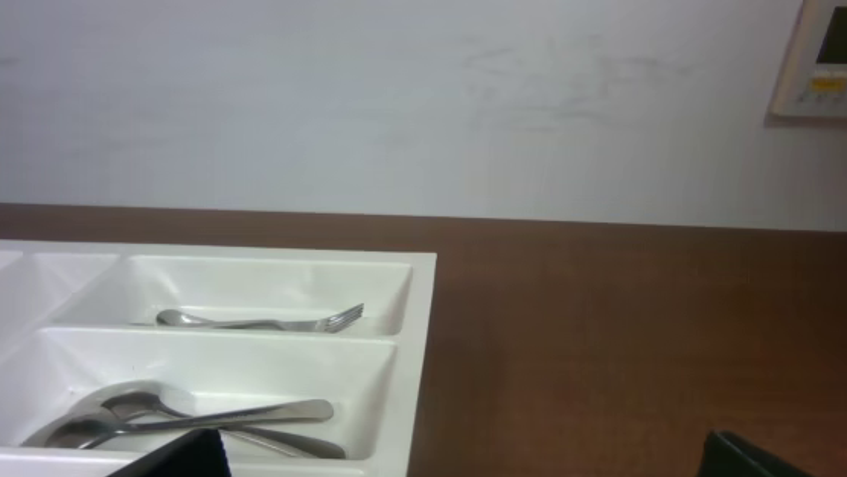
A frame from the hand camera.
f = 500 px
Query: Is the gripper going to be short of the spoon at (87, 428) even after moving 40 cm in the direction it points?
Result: no
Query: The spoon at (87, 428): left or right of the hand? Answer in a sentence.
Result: With respect to the fingers, the spoon at (87, 428) is located on the left.
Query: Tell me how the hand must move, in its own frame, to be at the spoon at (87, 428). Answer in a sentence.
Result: In the end effector's own frame, reaching the spoon at (87, 428) takes a move of 22.8 cm to the left, 14.1 cm down and 16.0 cm forward.
